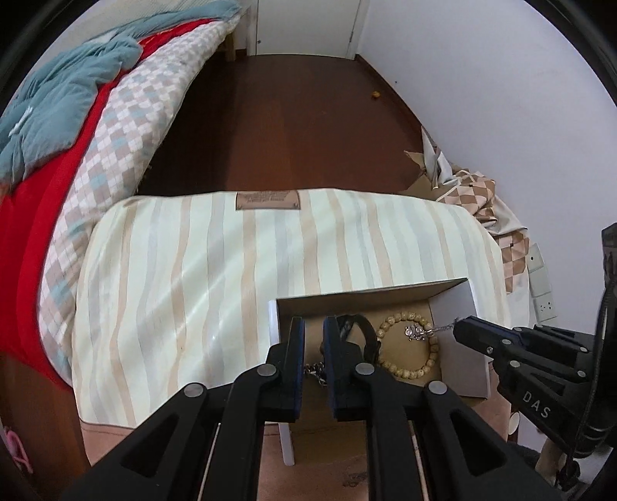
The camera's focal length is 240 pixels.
The spot at pixel (433, 237) lies at roughly 27.6 cm from the camera.
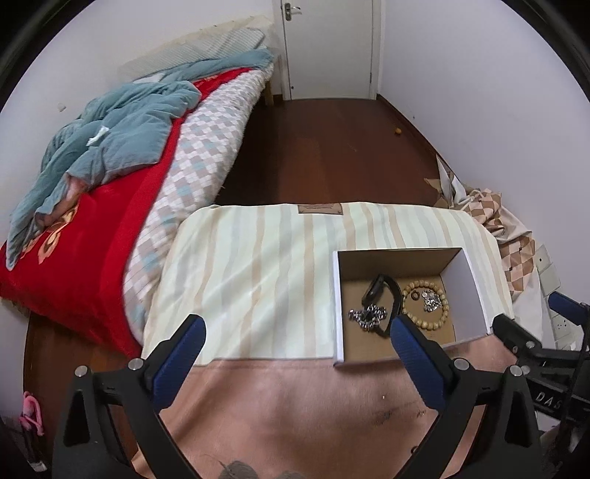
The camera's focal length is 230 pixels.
The spot at pixel (243, 353) lies at roughly 24.1 cm from the camera.
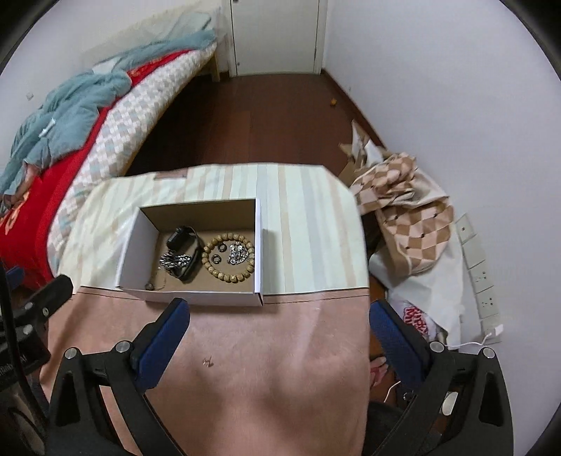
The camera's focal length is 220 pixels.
The spot at pixel (268, 260) lies at roughly 29.9 cm from the camera.
